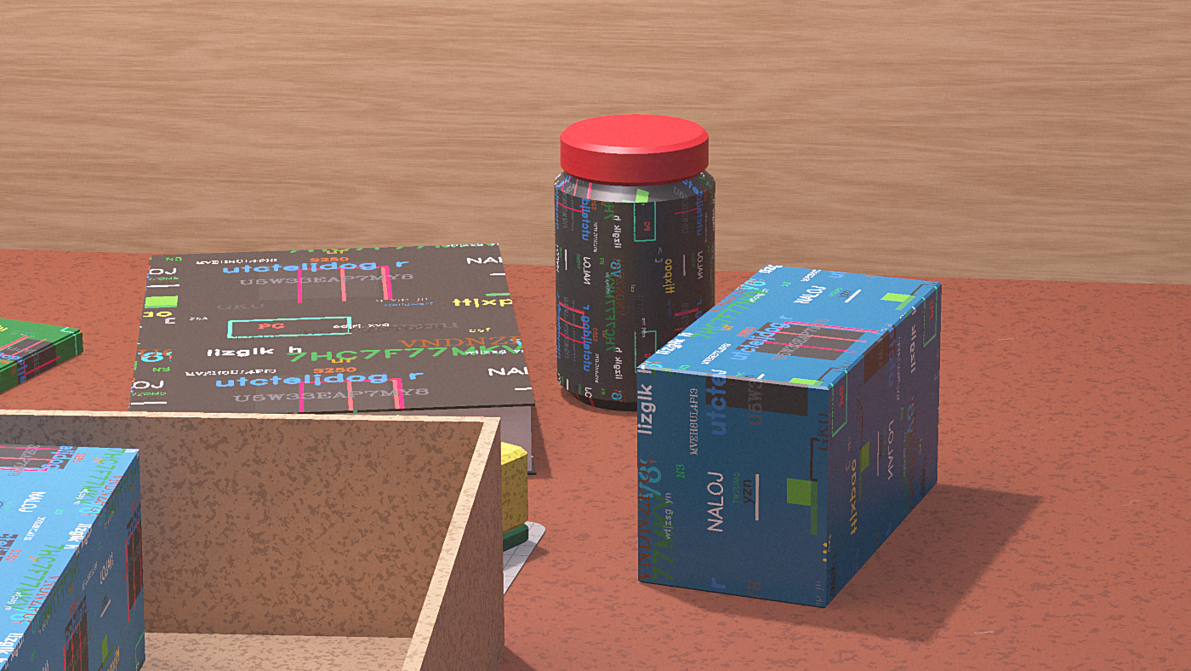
Along the camera's viewing axis, the jar @ 629,249 is 1.22 m out.
Between the spot at pixel 165,455 and the book @ 334,335, the more distant from the lens is the book @ 334,335.
The box @ 788,433 appears at a camera distance of 1.04 m.
Between the box @ 788,433 and the jar @ 629,249, the distance is 0.20 m.
Measured from the camera, the spot at pixel 162,340 is 1.25 m away.
When the spot at pixel 357,447 and the spot at pixel 451,260 are compared by distance to the camera, the closer is the spot at pixel 357,447.
The spot at pixel 806,660 is at a depth of 1.02 m.
